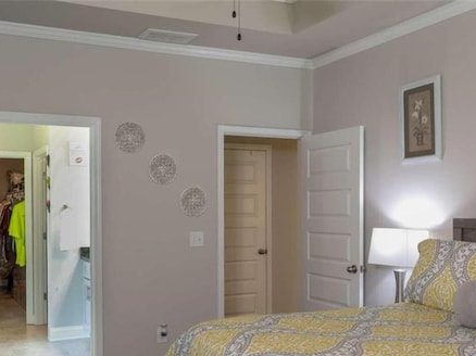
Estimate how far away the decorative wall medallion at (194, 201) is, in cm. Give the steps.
Edges: (193, 186), (193, 217)
Actual span ≈ 23.8 cm
Span in the image = 217 − 186 = 31 px
Focal length ≈ 580 px
Depth = focal length × actual span ÷ span in the image = 580 × 23.8 ÷ 31 = 445.3 cm
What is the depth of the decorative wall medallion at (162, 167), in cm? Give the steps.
Edges: (162, 154), (162, 184)
Actual span ≈ 23.3 cm
Span in the image = 184 − 154 = 30 px
Depth = focal length × actual span ÷ span in the image = 580 × 23.3 ÷ 30 = 450.5 cm
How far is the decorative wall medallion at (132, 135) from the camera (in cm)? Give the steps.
Edges: (129, 121), (129, 153)
Actual span ≈ 23.3 cm
Span in the image = 153 − 121 = 32 px
Depth = focal length × actual span ÷ span in the image = 580 × 23.3 ÷ 32 = 422.3 cm
